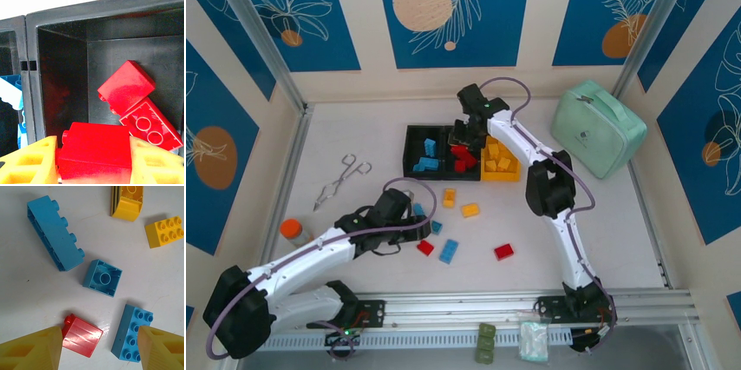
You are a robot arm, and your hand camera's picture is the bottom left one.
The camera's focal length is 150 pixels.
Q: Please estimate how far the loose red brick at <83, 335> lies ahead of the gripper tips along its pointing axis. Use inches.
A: Around 1.8 in
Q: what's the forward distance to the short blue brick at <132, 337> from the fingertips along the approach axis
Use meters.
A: Around 0.059 m
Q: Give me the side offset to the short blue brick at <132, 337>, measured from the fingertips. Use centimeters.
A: Right: 3.9 cm
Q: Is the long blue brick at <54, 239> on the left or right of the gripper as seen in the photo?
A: Left
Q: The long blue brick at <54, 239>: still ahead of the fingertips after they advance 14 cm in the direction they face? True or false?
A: False
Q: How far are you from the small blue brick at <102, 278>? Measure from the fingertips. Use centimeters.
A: Around 7.9 cm
